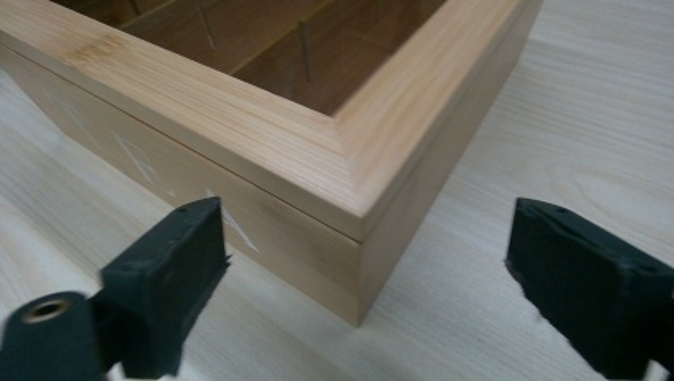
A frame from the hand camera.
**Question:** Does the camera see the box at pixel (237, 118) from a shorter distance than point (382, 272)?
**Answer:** Yes.

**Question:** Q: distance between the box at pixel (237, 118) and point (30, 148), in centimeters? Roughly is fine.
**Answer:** 21 centimeters.

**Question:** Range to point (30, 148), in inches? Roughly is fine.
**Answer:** 9 inches.

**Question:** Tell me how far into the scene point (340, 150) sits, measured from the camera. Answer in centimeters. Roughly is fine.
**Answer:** 9 centimeters.

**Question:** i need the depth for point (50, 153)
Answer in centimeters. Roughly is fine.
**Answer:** 22 centimeters.

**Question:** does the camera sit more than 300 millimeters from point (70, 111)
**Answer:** No.

